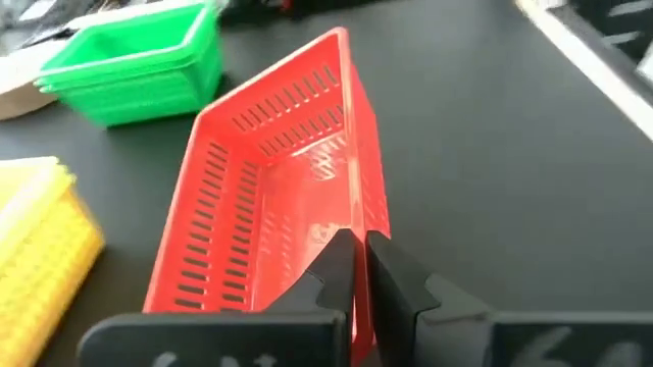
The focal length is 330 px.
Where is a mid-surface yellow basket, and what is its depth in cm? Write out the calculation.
Pixel: (51, 236)
Endpoints: (51, 157), (51, 333)
Size in the image = 333 - 157 = 176 px
Physical size ~ 10.7 cm
Distance from the camera = focal length * physical size / size in the image = 330 * 10.7 / 176 = 20.1 cm
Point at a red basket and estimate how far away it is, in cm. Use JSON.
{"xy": [280, 184], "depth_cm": 20.1}
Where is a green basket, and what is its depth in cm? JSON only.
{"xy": [135, 70], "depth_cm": 29.2}
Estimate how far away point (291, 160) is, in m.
0.206
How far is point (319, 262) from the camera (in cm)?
8.0
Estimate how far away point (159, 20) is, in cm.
36.3
